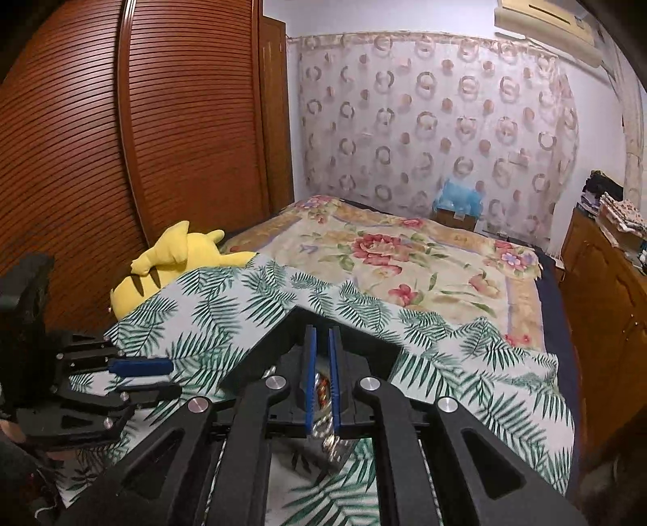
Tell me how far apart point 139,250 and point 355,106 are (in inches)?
71.63

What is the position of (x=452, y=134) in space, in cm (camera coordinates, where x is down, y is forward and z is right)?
(-102.1, 143.7, 95.8)

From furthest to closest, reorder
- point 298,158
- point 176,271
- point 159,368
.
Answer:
point 298,158 > point 176,271 > point 159,368

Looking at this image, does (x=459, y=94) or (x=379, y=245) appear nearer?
(x=379, y=245)

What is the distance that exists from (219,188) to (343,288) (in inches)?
29.63

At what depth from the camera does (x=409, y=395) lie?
0.235 metres

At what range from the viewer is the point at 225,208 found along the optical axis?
1.113 metres

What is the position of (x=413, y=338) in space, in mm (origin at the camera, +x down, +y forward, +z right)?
(172, 612, 241)

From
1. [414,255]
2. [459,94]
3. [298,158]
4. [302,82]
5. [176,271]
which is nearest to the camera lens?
[176,271]

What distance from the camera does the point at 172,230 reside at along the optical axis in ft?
2.144

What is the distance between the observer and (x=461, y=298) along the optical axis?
77.1 centimetres

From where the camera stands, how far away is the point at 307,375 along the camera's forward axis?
86 millimetres

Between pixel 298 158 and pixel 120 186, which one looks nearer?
pixel 120 186

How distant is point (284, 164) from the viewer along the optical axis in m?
2.143

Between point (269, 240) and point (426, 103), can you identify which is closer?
point (269, 240)

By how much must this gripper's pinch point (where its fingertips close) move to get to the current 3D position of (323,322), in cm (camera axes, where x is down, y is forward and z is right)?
(1.7, 13.6, 0.1)

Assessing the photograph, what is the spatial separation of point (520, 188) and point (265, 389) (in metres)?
2.030

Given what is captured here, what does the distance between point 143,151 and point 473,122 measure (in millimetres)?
1964

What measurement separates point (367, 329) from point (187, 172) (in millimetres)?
914

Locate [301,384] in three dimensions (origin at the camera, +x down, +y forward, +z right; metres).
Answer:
(0.039, 0.082, -0.007)

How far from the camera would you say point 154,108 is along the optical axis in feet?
2.019

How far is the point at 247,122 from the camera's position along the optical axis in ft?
3.413

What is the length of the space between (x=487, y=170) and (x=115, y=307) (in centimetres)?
220.1

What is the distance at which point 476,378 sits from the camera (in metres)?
0.236

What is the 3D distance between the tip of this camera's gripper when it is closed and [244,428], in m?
0.075

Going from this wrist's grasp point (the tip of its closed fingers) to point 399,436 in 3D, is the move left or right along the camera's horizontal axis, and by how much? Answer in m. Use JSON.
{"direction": "right", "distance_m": 0.020}

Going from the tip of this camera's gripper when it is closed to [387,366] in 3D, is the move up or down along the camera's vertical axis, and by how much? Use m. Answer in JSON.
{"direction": "down", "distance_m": 0.058}
